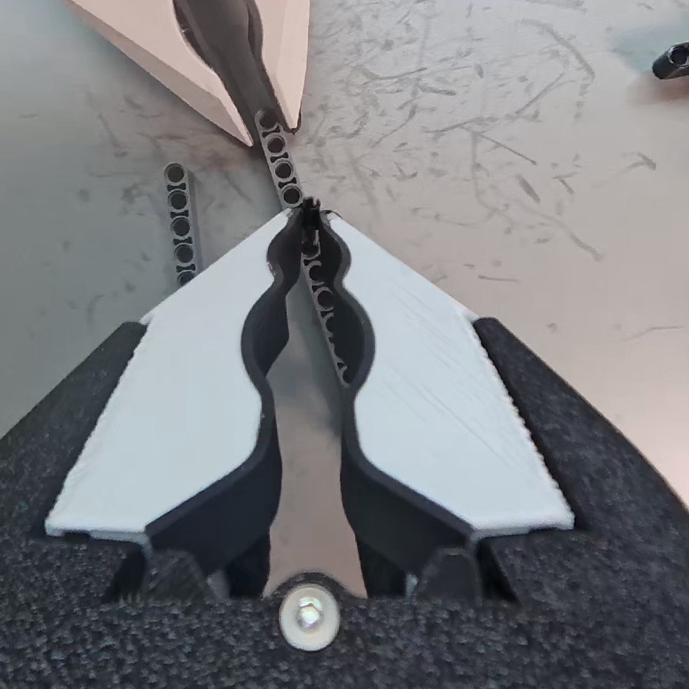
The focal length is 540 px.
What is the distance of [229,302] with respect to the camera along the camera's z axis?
0.099m

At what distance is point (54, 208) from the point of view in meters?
0.157

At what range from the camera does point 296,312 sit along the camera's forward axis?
166 millimetres

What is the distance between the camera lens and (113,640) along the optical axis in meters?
0.053

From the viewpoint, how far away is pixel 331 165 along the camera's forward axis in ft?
0.527

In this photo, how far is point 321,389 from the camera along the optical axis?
169mm

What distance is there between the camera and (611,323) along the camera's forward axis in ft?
0.566

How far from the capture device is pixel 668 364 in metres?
0.175

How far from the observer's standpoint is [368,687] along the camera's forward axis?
52 mm
